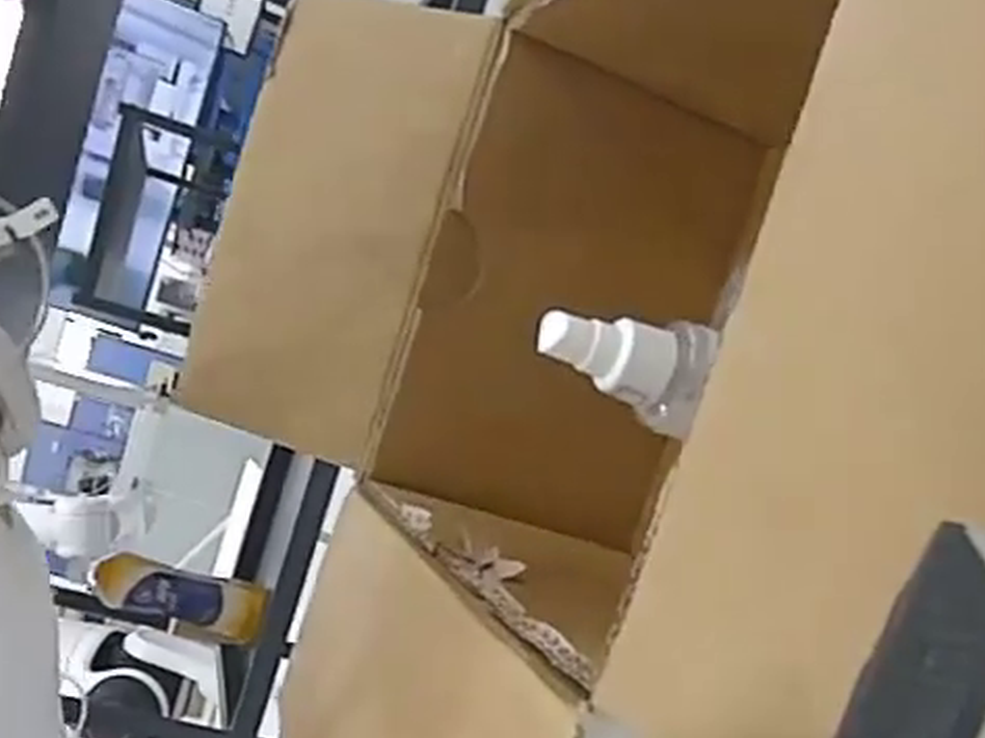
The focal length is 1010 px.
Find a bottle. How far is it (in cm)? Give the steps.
Location: (208, 608)
Edges: (92, 577), (262, 618)
Size in the image = √((262 - 92)² + (618 - 577)²) = 175 px
True size ≈ 17.7 cm
Depth = focal length · true size / size in the image = 1010 · 17.7 / 175 = 102.2 cm
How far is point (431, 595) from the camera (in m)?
0.32
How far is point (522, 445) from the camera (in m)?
0.51
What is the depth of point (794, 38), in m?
0.38
